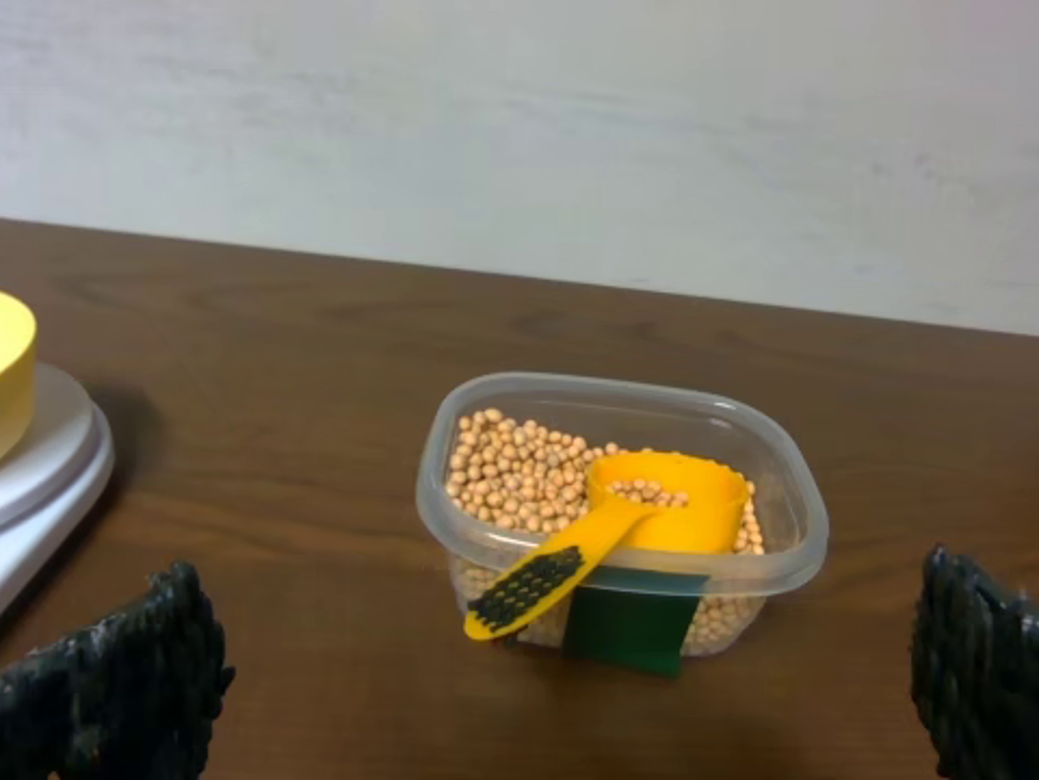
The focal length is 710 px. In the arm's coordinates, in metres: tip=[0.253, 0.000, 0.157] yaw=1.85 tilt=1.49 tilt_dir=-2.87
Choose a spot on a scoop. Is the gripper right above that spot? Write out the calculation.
Scoop: pixel (691, 529)
Where the gripper would land: below the image
Offset right in the image ≈ 0.063 m
Offset up in the image ≈ 0.142 m
Image right, in the arm's axes = (cos(yaw), sin(yaw)) = (cos(1.85), sin(1.85)) = (-0.276, 0.961)
Image up, in the arm's axes = (-sin(yaw), cos(yaw)) = (-0.961, -0.276)
Move = offset right × image right + offset up × image up = 0.063 × (-0.276, 0.961) + 0.142 × (-0.961, -0.276) = (-0.154, 0.021) m
Goal = tip + move = (0.253, 0.000) + (-0.154, 0.021) = (0.099, 0.021) m
Distance to move = √((-0.154)² + 0.021²) = 0.155 m
Lined up (within 0.02 m)? 0.155 ≥ 0.02, so no
